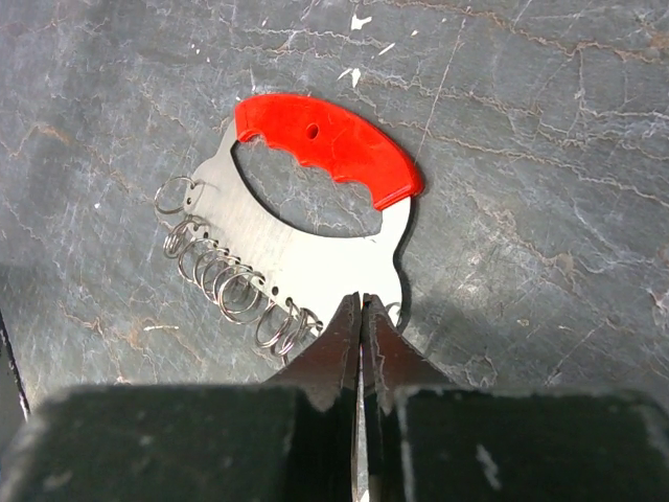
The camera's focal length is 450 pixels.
1. Is the spot at (x=422, y=298) more remote from the camera than the spot at (x=323, y=91)? Answer yes or no.
no
2. What's the distance to the spot at (x=243, y=223) from the camera position in cm? Spell it out.
twenty-three centimetres
3. which of the spot at (x=382, y=91) and the spot at (x=5, y=73) does the camera see from farther away
the spot at (x=5, y=73)
